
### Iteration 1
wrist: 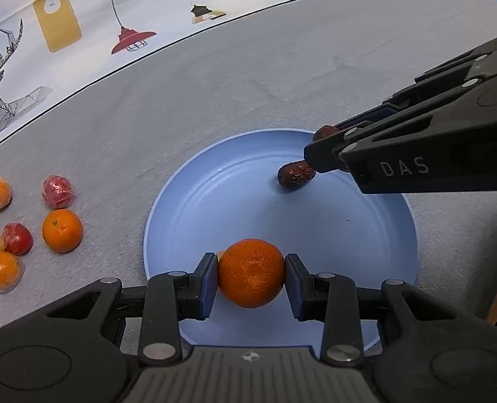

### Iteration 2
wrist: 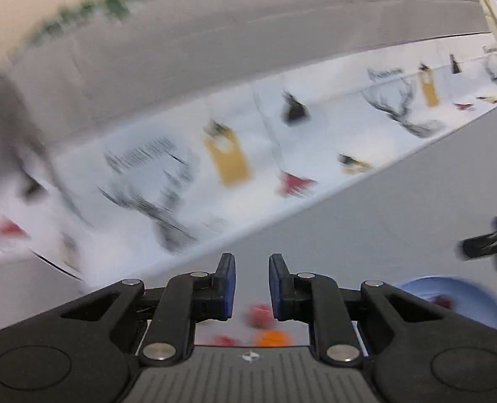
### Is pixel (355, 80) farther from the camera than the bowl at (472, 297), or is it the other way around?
Looks like pixel (355, 80).

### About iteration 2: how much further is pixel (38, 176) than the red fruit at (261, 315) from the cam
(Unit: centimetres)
That's about 14.2 cm.

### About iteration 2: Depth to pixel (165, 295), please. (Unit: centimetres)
About 9.1 cm.

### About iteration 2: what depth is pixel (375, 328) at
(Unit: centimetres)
7.9 cm or so.

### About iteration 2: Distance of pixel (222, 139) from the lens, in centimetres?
Roughly 60.7 cm.

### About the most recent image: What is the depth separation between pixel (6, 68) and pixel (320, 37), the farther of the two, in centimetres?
Depth difference is 16.4 cm.

